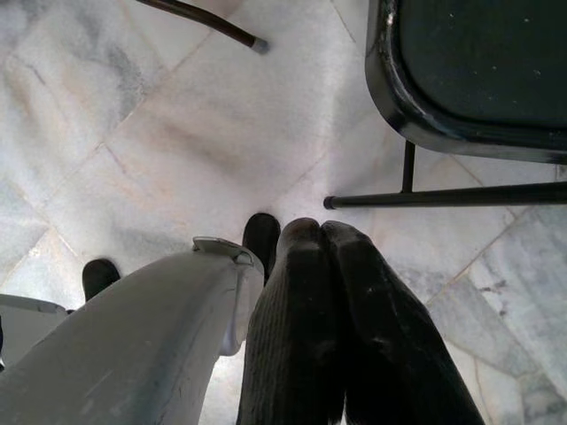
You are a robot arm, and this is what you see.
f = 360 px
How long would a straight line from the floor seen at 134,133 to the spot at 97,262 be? 25.4 centimeters
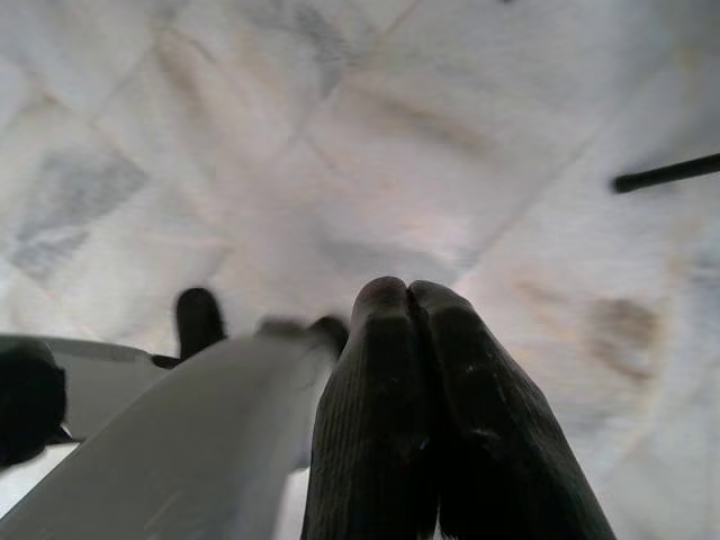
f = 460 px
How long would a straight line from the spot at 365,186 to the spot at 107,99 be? 43.3 centimeters
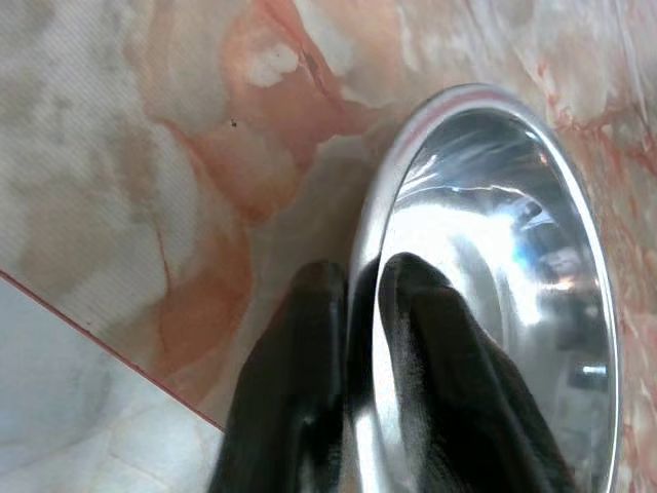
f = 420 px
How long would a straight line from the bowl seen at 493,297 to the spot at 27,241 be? 16.9 centimeters
